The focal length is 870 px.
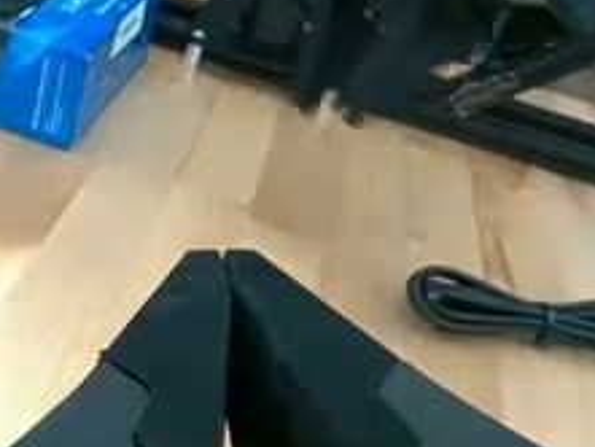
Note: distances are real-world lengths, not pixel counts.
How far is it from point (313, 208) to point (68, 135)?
0.510 feet

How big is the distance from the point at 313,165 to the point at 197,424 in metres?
0.53

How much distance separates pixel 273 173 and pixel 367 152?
94 millimetres

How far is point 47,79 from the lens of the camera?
48.3cm

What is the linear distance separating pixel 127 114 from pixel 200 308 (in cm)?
49.9

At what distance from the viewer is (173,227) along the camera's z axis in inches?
18.84

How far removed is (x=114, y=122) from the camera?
1.825 feet

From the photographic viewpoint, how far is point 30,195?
1.511 feet

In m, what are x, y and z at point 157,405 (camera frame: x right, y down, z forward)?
(-0.011, 0.014, 0.067)

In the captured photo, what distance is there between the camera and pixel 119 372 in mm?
73

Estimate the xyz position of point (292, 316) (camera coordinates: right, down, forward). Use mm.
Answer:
(-1, 9, 87)

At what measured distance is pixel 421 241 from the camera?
55.5 cm

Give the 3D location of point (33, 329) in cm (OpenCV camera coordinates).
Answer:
(-11.8, 4.8, 37.8)

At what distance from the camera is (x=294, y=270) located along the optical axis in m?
0.48

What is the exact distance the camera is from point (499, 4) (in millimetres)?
415

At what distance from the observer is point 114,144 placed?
0.53m

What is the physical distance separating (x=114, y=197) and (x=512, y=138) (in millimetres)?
342
